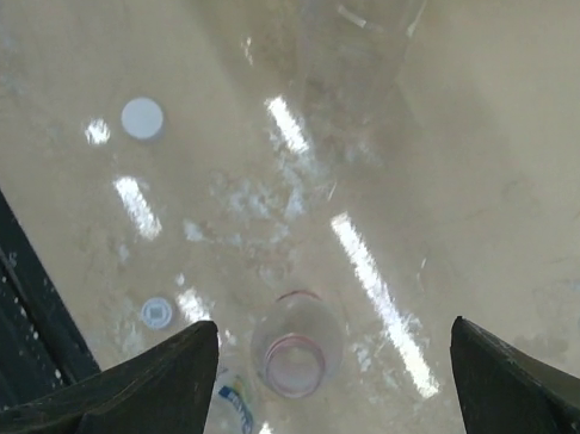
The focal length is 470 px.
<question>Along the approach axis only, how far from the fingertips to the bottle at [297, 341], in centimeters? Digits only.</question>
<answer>4.6</answer>
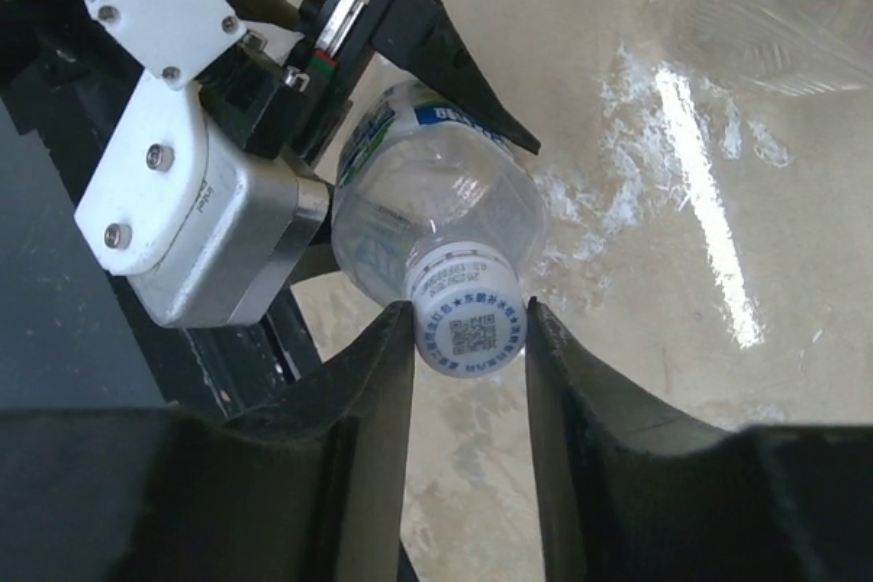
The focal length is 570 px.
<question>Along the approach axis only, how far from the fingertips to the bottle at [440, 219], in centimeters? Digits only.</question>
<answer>3.5</answer>
